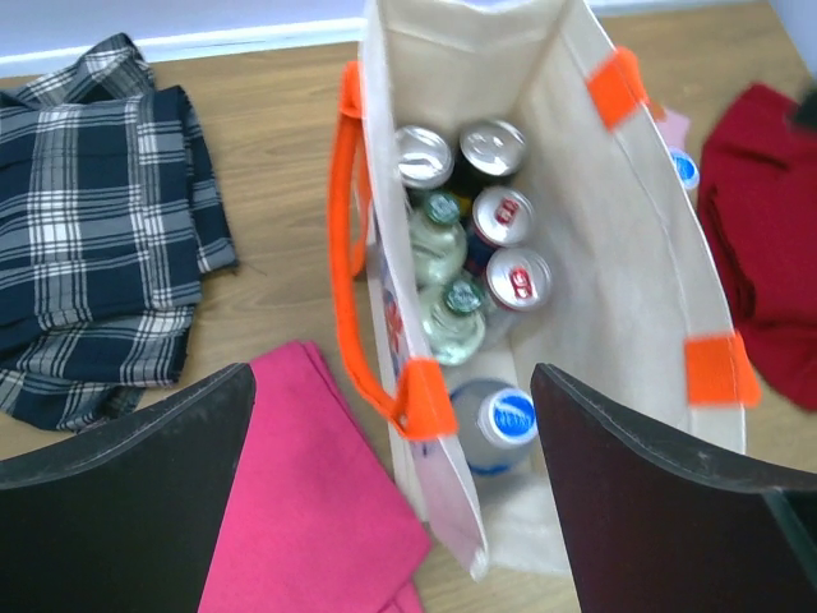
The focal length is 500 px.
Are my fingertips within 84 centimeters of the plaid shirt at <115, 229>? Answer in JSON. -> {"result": true}
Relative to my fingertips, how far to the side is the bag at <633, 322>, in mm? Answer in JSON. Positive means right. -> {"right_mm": 153}
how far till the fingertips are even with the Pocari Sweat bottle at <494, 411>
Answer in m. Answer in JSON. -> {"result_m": 0.054}
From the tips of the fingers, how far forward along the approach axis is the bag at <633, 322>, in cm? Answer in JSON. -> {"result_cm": 12.5}
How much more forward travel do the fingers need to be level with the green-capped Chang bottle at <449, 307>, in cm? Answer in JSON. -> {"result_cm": 13.8}
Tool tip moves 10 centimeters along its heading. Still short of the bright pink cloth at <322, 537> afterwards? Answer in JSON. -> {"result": false}
